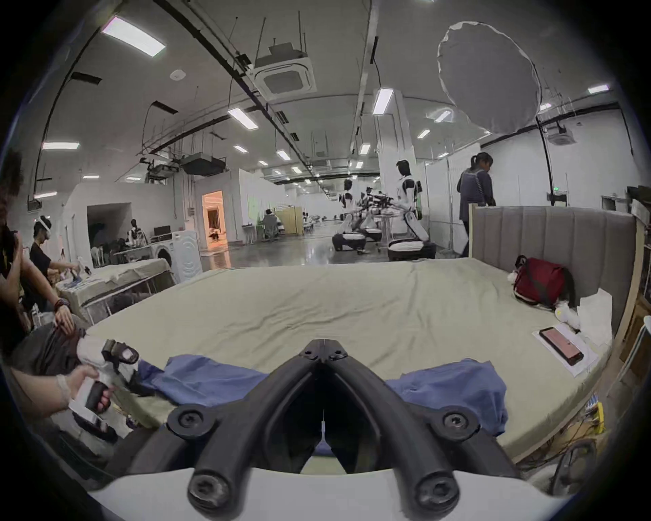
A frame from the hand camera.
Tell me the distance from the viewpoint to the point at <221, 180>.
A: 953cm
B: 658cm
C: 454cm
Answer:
B
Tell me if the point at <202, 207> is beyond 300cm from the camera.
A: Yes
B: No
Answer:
A
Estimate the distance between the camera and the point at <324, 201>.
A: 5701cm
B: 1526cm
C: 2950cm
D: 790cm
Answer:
D
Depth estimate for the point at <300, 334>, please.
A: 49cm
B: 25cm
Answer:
A
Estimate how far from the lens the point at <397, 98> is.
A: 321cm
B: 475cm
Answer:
B
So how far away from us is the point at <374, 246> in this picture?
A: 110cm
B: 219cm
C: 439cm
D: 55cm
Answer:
C
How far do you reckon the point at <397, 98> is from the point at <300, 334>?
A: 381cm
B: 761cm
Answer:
B
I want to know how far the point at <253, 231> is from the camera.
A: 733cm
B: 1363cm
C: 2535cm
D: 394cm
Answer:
A
